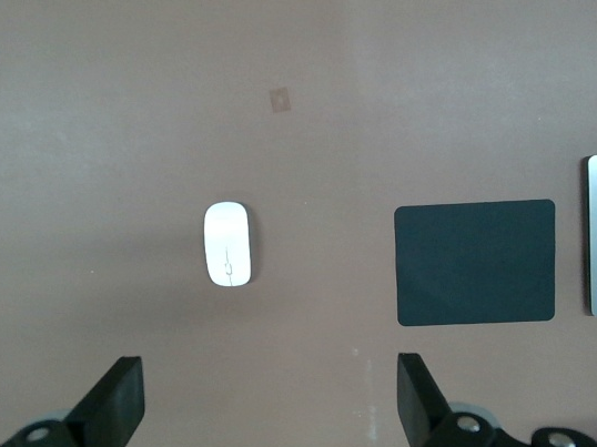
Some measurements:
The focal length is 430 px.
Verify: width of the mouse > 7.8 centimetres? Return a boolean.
false
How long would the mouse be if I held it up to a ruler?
11.2 centimetres
